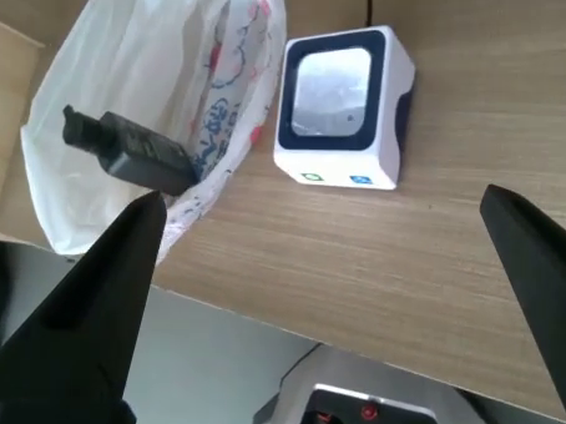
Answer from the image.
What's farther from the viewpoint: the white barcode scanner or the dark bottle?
dark bottle
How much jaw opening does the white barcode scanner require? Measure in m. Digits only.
0.106
